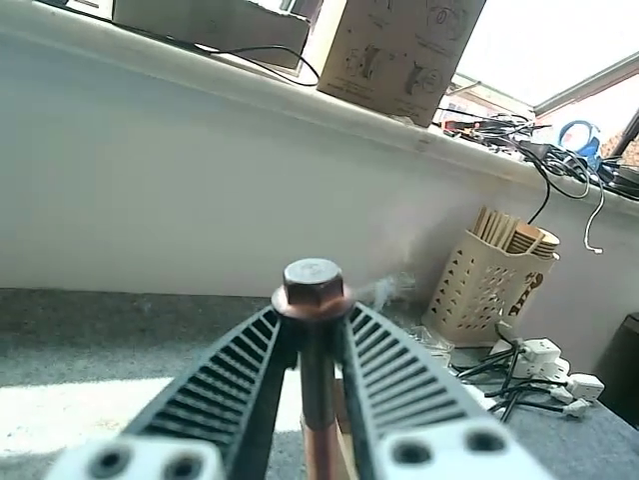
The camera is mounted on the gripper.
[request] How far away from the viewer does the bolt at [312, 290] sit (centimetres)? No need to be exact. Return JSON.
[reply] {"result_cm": 11}
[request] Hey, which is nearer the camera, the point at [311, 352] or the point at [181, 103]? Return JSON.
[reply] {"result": "point at [311, 352]"}
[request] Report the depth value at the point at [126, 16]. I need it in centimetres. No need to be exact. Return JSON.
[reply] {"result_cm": 38}
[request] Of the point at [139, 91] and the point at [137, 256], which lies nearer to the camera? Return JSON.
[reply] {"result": "point at [139, 91]"}
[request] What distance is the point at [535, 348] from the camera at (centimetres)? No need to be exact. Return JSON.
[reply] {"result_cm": 62}
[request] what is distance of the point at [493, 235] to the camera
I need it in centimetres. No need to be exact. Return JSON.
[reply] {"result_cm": 66}
